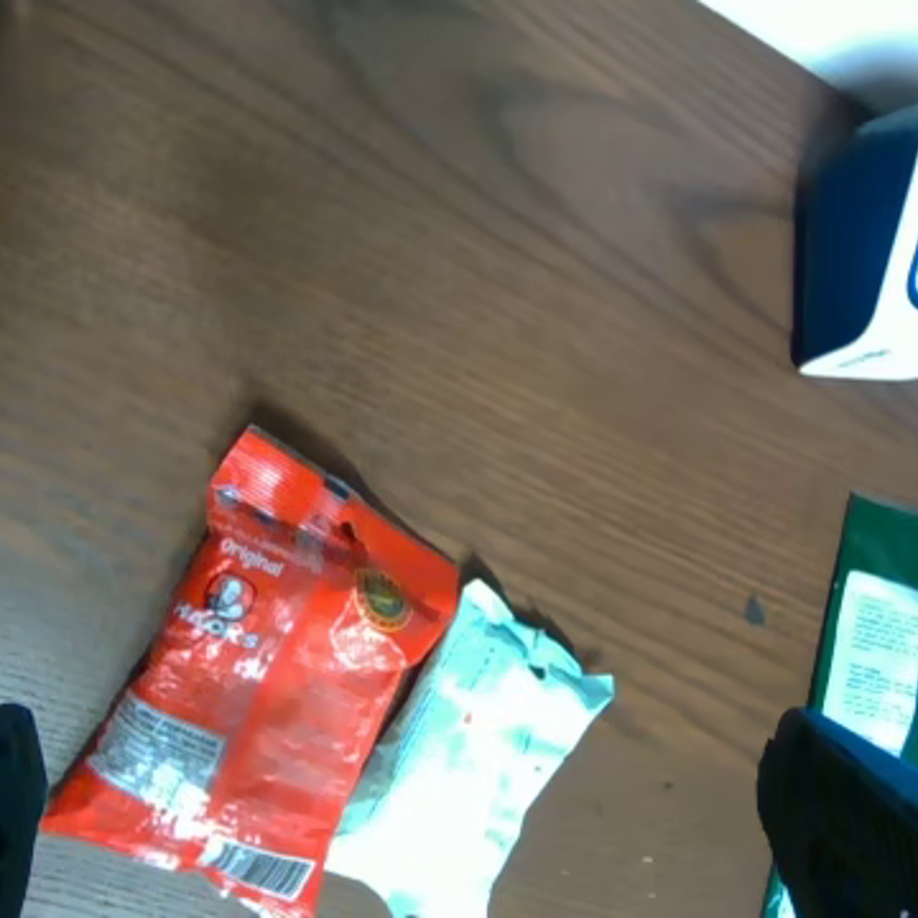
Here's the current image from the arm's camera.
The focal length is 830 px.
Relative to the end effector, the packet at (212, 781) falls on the left.
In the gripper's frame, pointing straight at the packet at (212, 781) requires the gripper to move down.
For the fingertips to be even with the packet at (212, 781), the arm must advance 14.5 centimeters.
